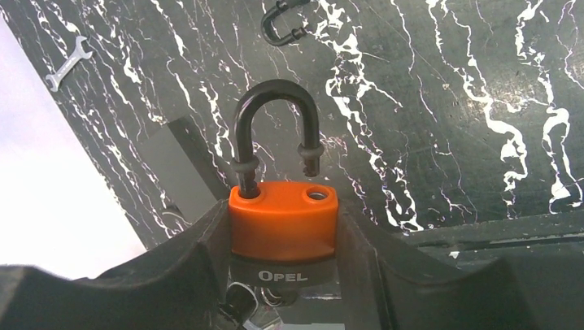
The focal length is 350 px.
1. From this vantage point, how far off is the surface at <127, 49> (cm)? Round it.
roughly 54 centimeters
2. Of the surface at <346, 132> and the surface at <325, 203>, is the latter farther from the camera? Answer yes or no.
no
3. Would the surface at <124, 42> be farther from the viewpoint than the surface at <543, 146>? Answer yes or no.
yes
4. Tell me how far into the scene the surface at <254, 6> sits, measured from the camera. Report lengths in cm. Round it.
roughly 42 centimeters
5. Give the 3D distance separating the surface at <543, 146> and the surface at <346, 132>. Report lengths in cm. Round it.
roughly 20 centimeters
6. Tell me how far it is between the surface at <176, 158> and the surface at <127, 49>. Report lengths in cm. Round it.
roughly 19 centimeters
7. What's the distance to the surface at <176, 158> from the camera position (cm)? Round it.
roughly 56 centimeters
